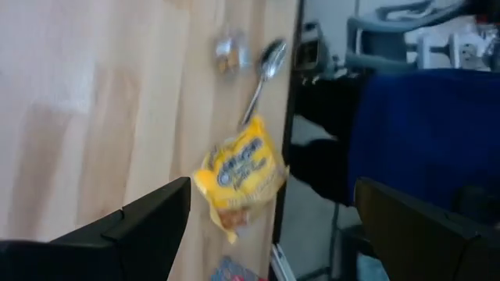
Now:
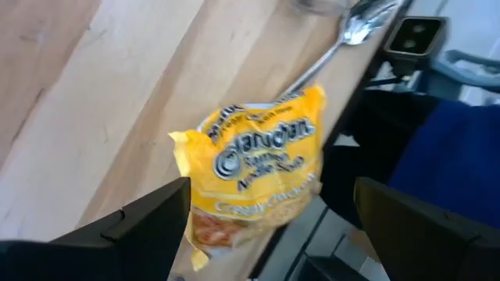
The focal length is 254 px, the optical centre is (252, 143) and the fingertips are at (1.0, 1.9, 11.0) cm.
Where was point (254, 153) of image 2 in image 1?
[236, 167]
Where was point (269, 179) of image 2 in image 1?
[251, 177]
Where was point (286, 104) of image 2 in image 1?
[243, 133]
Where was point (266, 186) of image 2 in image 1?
[250, 182]
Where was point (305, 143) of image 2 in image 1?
[262, 150]
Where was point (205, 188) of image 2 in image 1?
[218, 196]
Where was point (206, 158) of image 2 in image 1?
[212, 180]
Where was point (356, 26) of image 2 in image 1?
[267, 68]
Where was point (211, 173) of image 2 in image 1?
[217, 187]
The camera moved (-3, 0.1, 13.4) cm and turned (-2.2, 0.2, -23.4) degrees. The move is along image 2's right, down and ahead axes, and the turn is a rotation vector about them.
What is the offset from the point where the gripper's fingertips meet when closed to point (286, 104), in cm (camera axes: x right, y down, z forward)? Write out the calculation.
In image 1: (243, 133)
Lens distortion: small
Corrected for the turn = (243, 133) rotated by (2.2, -0.2, 23.4) degrees = (249, 121)
Disparity in x = 249 - 286 = -37 px
Pixels from centre = 249 - 252 = -3 px
Depth = (focal length * move right - pixels from centre * move ahead) / disparity = (254 * (-3) - (-3) * 13.4) / (-37) = (-762 - (-40.2)) / (-37) = -721.8 / (-37) = 19.5 cm
Right of the camera = (x - centre x) * depth / focal length = (286 - 252) * 19.5 / 254 = 2.6 cm
Down from the camera = (y - centre y) * depth / focal length = (104 - 143) * 19.5 / 254 = -3.0 cm
Offset = (right, down, depth) - fingertips = (2.6, -3.0, 19.5) - (1.0, 1.9, 11.0) = (1.6, -4.9, 8.5) cm
If I closed now, would that point be between the fingertips? no
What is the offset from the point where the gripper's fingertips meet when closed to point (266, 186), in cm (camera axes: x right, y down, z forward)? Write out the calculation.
In image 1: (250, 182)
Lens distortion: small
Corrected for the turn = (250, 182) rotated by (2.2, -0.2, 23.4) degrees = (236, 168)
Disparity in x = 236 - 266 = -30 px
Pixels from centre = 236 - 252 = -16 px
Depth = (focal length * move right - pixels from centre * move ahead) / disparity = (254 * (-3) - (-16) * 13.4) / (-30) = (-762 - (-214.4)) / (-30) = -547.6 / (-30) = 18.3 cm
Right of the camera = (x - centre x) * depth / focal length = (266 - 252) * 18.3 / 254 = 1.0 cm
Down from the camera = (y - centre y) * depth / focal length = (186 - 143) * 18.3 / 254 = 3.1 cm
Offset = (right, down, depth) - fingertips = (1.0, 3.1, 18.3) - (1.0, 1.9, 11.0) = (0.0, 1.2, 7.3) cm
If I closed now, would that point be between the fingertips? no
